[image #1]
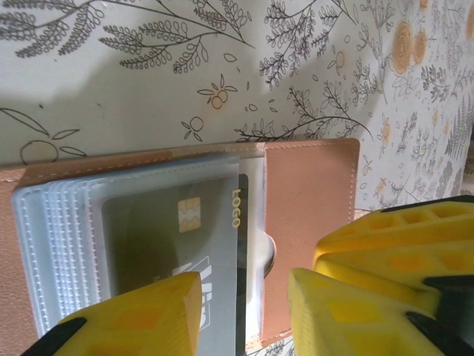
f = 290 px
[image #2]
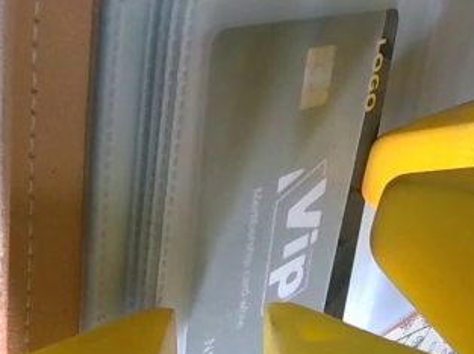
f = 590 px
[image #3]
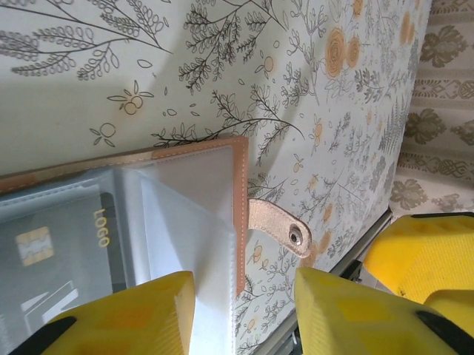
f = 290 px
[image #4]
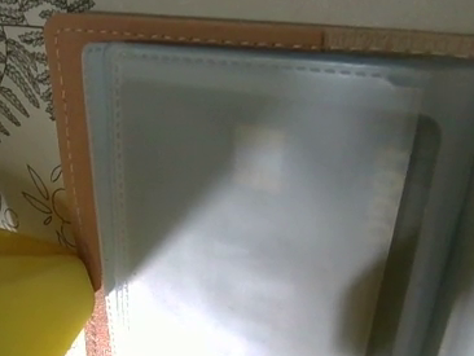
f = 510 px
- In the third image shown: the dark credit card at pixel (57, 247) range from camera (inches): 3.6
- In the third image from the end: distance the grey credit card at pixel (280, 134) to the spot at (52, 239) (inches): 1.6
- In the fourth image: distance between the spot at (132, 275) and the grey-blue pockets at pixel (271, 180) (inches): 1.8
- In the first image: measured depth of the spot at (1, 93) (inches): 2.8
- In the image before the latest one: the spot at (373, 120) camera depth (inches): 14.4
